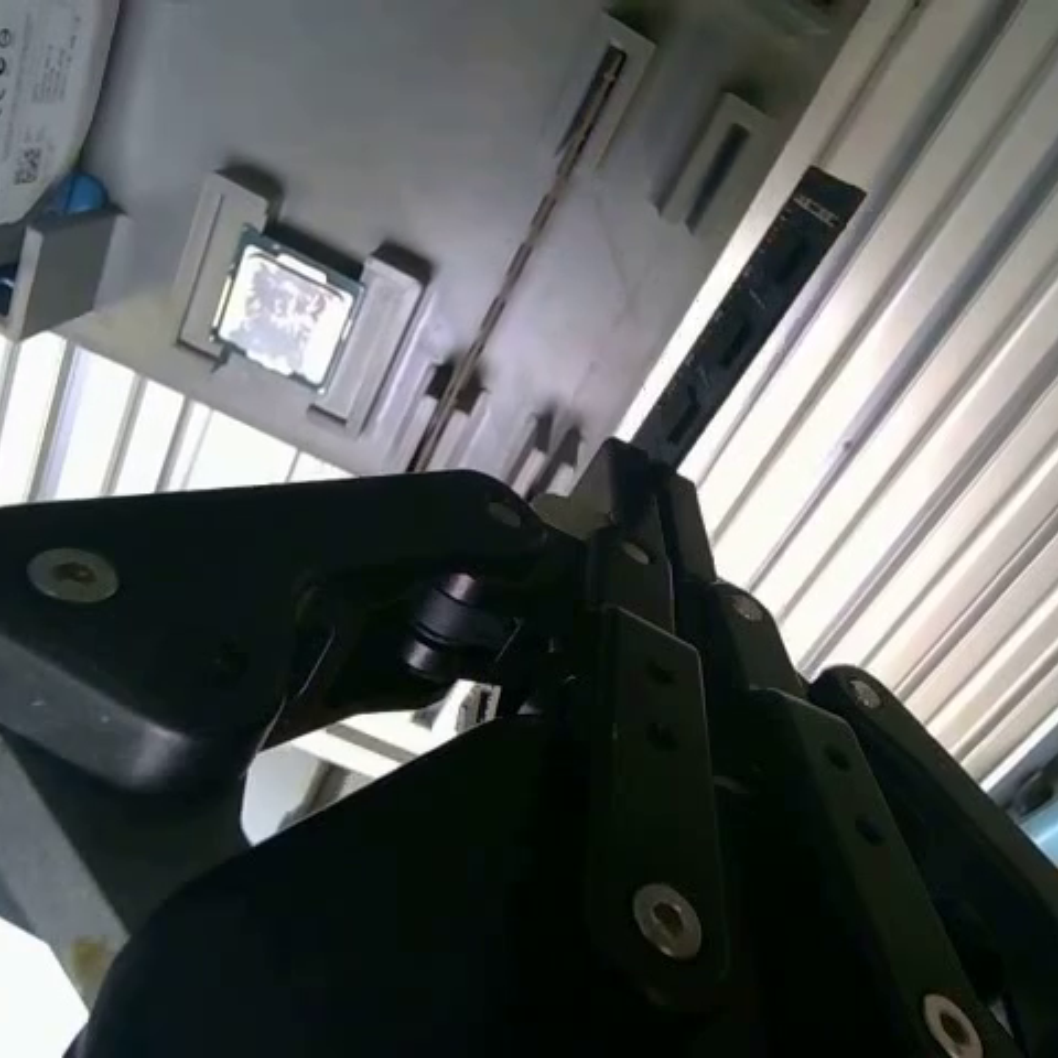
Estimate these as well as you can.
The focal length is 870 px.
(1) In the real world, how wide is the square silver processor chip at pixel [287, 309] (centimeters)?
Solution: The square silver processor chip at pixel [287, 309] measures 3.6 cm across.
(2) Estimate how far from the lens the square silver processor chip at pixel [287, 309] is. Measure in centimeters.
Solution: The distance between the lens and the square silver processor chip at pixel [287, 309] is 25.2 cm.
